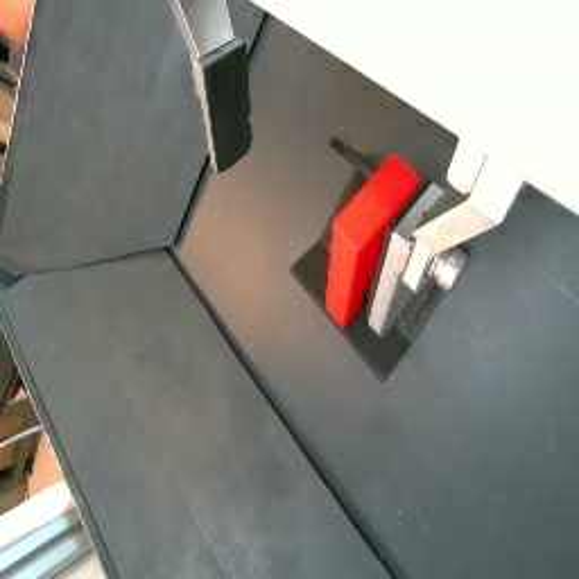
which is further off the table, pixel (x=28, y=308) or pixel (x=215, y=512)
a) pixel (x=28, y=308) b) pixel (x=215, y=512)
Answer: a
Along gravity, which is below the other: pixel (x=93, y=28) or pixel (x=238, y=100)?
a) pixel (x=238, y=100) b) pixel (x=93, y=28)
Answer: b
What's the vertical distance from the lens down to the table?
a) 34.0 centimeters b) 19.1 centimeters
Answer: a
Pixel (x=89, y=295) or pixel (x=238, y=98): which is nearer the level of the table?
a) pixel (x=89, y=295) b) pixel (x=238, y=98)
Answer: a
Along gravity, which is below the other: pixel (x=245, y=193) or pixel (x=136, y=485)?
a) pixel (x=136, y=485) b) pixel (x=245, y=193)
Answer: b
